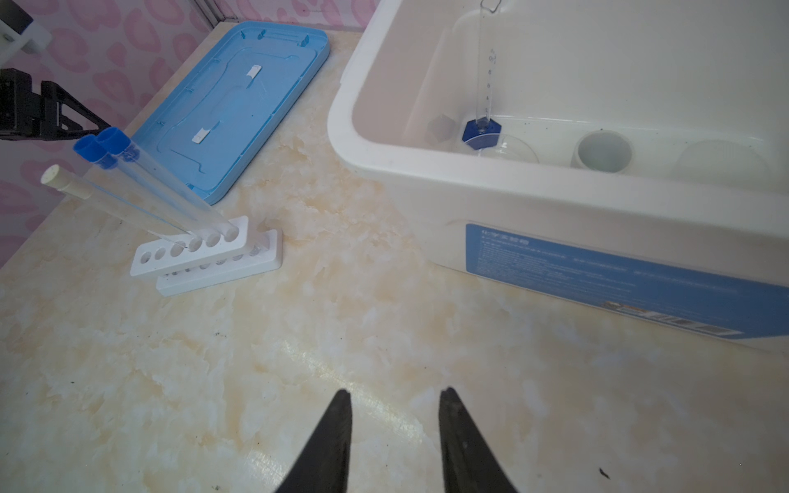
the white bin at pixel (670, 72) left-right relation to gripper: Right
